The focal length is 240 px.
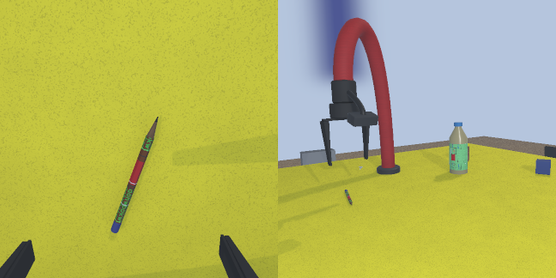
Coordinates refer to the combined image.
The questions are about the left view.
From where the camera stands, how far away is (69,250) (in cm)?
26.5

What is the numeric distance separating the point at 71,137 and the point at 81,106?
3.1cm

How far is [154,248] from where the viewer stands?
0.264 meters

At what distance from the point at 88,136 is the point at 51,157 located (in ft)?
0.138

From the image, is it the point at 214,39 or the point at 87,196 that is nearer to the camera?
the point at 214,39

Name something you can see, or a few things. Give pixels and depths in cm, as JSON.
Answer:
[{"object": "pencil", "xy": [134, 178], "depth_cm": 22.9}]

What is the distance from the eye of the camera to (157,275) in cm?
27.6

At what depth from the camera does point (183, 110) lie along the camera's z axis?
0.711 ft

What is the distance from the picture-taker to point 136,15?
193mm

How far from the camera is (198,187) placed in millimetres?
241

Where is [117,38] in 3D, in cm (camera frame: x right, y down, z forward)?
(-1.8, -8.4, 19.8)

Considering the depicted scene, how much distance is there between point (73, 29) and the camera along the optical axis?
196mm

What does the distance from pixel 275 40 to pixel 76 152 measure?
201mm

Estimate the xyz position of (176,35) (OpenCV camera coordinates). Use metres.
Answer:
(0.031, -0.086, 0.197)

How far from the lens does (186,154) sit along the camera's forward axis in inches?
9.06

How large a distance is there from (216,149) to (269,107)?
61 mm
